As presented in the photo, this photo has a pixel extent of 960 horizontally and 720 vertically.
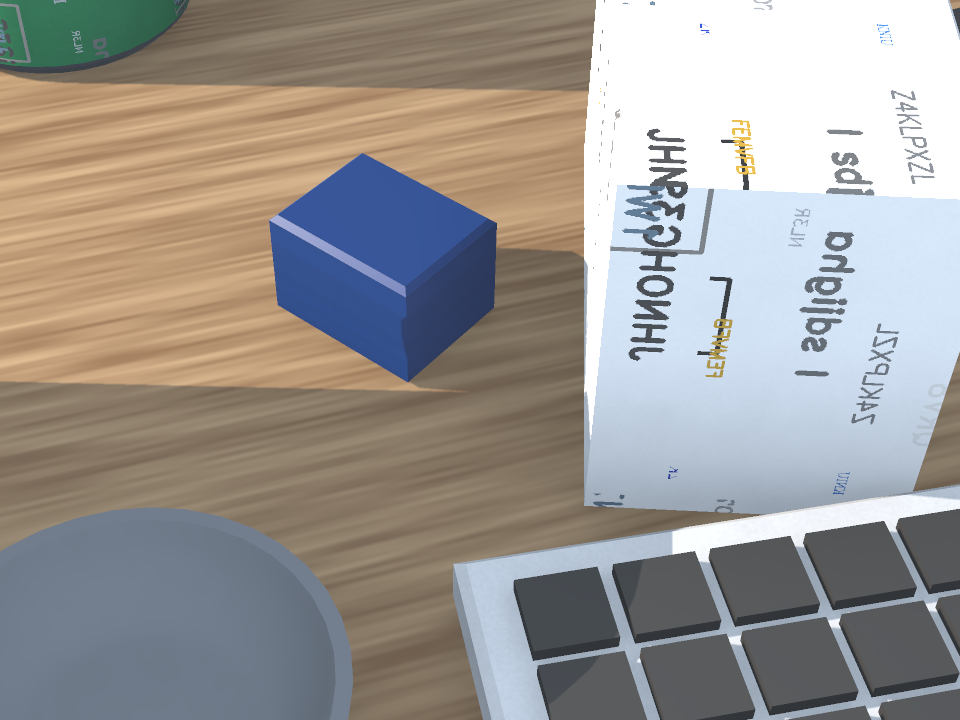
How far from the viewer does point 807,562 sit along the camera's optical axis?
297 millimetres

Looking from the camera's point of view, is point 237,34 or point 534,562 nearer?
point 534,562

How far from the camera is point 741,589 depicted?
0.288 meters

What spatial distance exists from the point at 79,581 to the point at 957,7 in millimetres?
308

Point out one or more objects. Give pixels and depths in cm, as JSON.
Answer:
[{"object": "block", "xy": [384, 265], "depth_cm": 33.2}]

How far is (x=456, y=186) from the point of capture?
396mm

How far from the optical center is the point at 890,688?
0.275m

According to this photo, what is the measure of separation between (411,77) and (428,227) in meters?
0.101

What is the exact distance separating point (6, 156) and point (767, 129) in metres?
0.215

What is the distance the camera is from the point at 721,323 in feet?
0.931

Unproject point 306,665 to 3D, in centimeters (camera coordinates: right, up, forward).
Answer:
(-3.1, -5.5, 28.1)

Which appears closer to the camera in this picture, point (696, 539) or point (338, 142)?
point (696, 539)

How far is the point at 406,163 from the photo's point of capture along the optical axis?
40.2cm

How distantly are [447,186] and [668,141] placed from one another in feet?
0.437

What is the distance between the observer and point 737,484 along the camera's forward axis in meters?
0.315

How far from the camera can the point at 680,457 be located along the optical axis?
0.310 m

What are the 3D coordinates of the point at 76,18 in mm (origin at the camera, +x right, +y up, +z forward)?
(-107, 90, 412)

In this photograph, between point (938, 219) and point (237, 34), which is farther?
point (237, 34)
